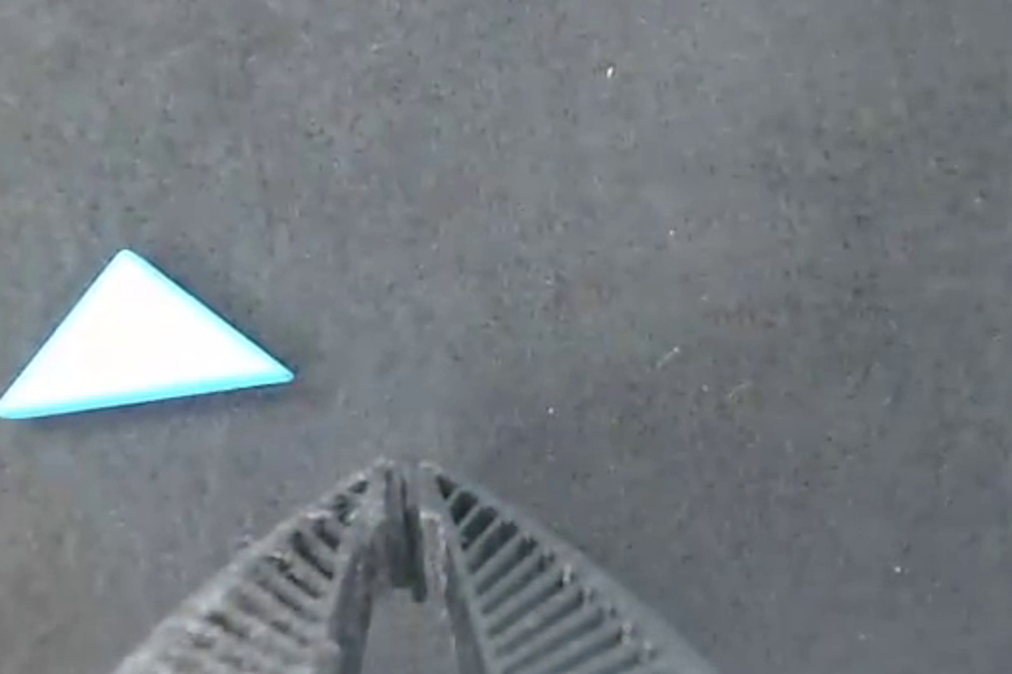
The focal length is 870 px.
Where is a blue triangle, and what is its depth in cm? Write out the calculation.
Pixel: (129, 344)
Opposite edges: (122, 250), (144, 402)
Span in pixels = √((144 - 122)² + (402 - 250)²) = 154 px
Actual span ≈ 2.5 cm
Depth = focal length × actual span / span in pixels = 870 × 2.5 / 154 = 14.1 cm
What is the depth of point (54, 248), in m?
0.152
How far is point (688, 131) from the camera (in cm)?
15.5
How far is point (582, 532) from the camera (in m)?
0.148
